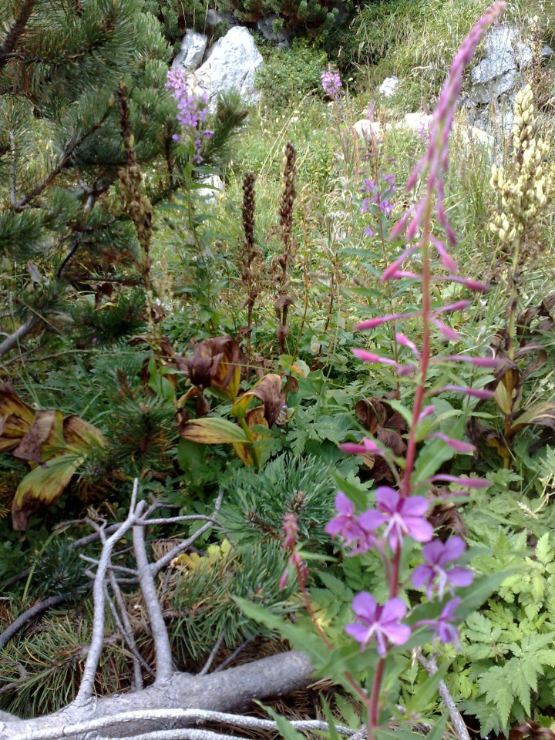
Which is the closer of the two, the broad green leaf near <213, 432> or the fireweed plant near <189, 111>?
the broad green leaf
Teleop here, how wide is the broad green leaf near <213, 432> so I can set the jaws?
0.2 ft
Am I right that the lance-shaped leaf near <42, 487> is wider than 0.4 ft?
no
